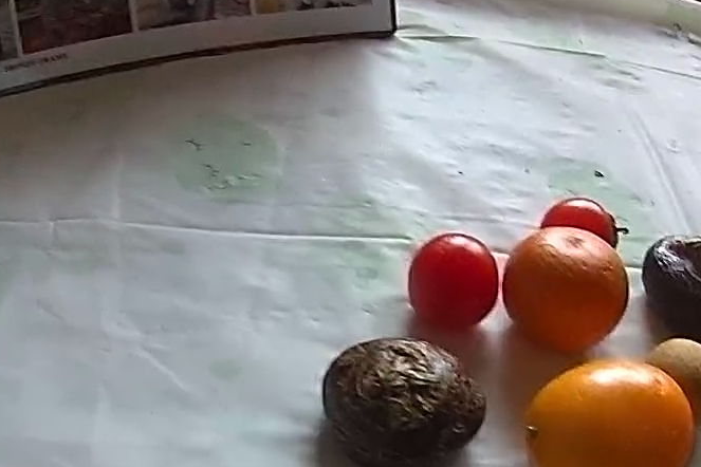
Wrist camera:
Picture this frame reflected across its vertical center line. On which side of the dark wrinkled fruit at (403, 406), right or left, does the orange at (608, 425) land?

left

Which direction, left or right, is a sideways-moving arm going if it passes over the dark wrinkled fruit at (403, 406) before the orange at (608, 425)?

right

